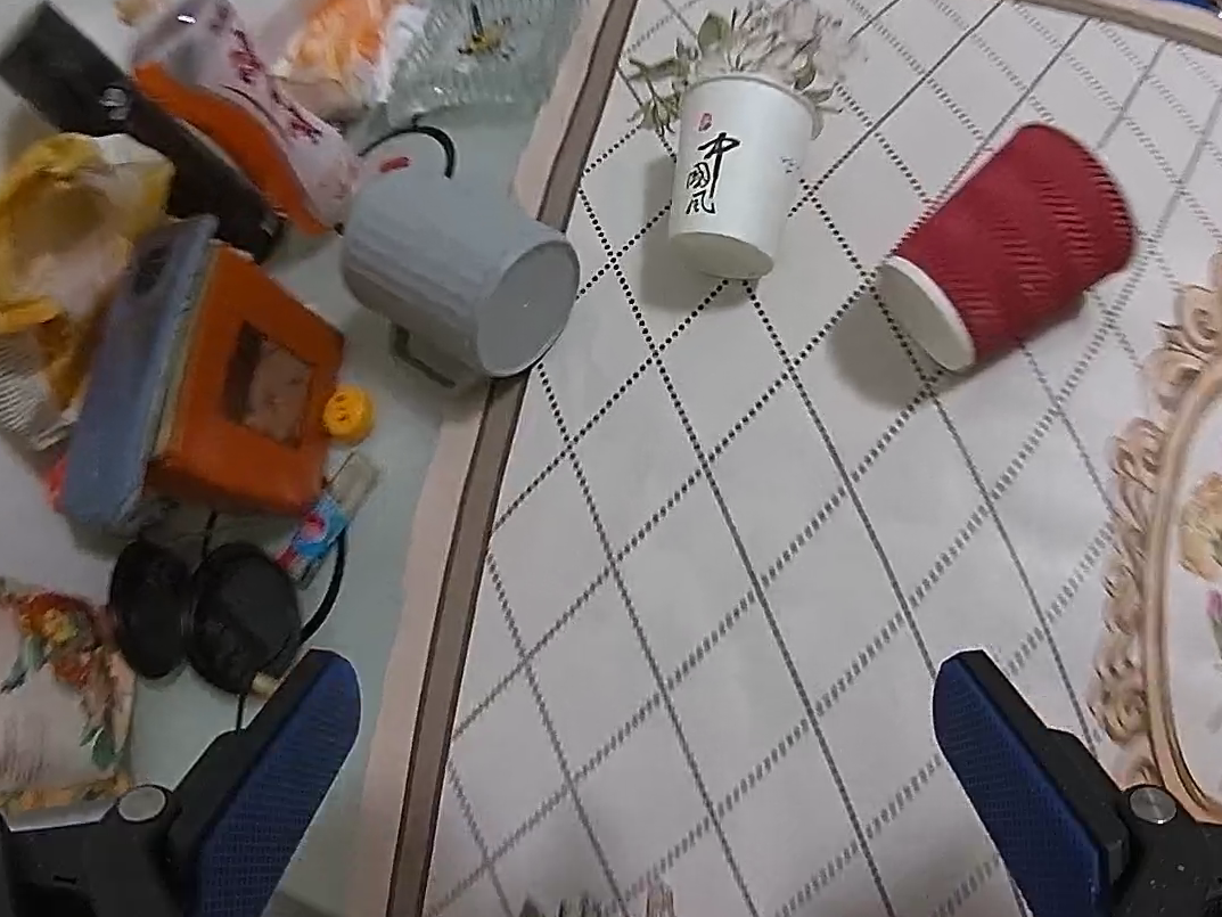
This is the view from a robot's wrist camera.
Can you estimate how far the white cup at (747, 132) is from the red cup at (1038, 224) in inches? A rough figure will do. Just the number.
6

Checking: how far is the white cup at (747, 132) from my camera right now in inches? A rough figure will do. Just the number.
12

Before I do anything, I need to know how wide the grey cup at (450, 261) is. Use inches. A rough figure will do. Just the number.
3

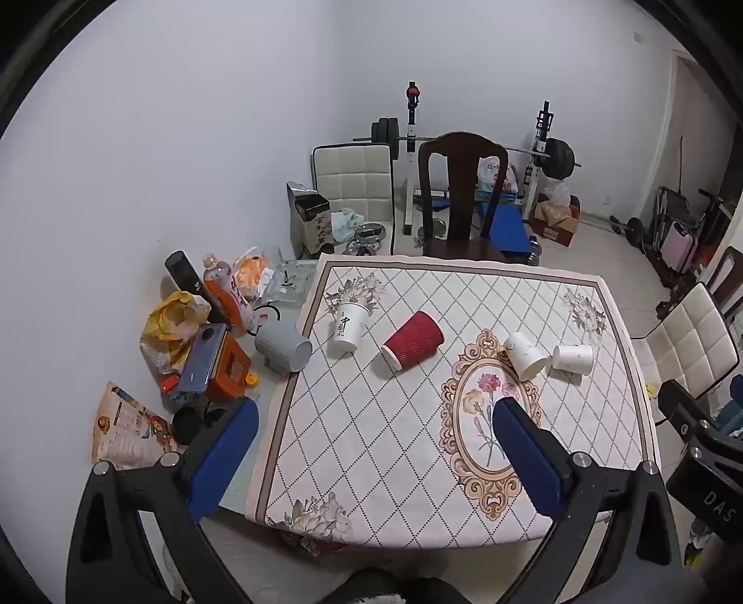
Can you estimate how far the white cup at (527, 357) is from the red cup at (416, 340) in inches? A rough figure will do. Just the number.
9

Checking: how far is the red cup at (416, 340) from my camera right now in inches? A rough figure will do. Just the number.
22

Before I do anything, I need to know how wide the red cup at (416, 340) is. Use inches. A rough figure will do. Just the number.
3

